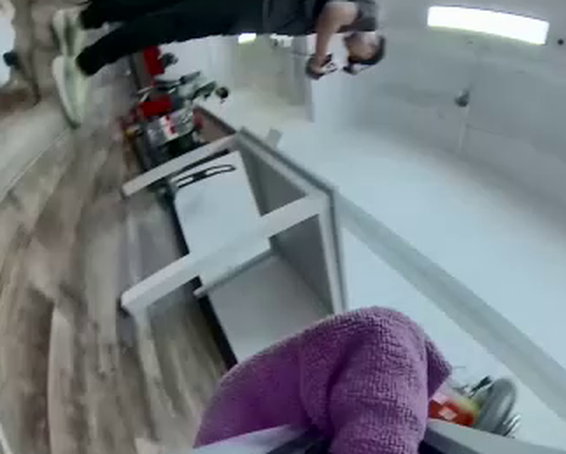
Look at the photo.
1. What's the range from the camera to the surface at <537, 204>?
185 centimeters
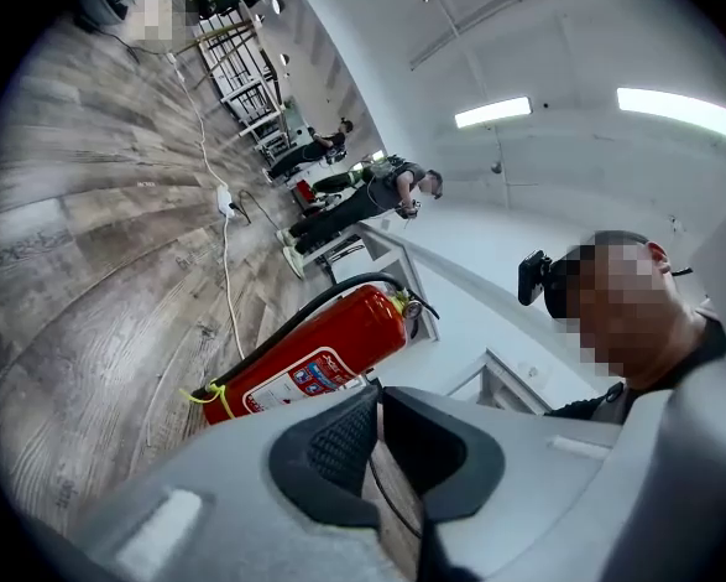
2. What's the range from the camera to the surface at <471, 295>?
174 centimeters
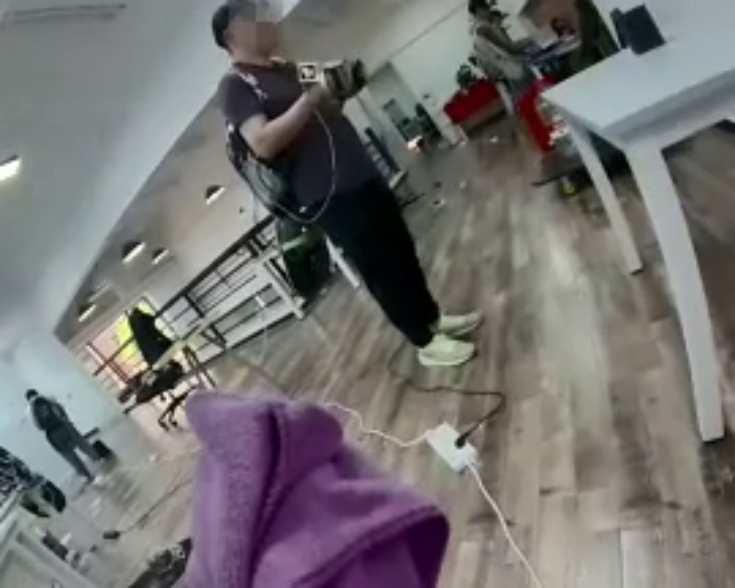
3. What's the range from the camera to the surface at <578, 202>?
253 centimeters
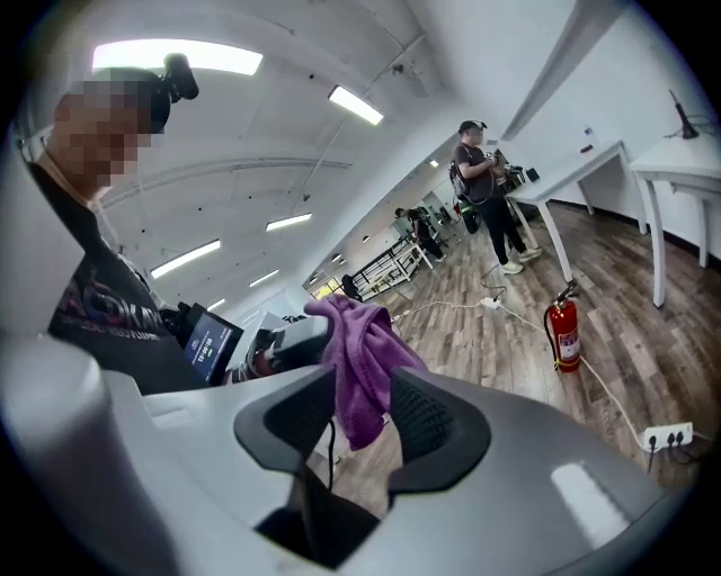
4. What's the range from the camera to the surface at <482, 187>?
135 centimeters
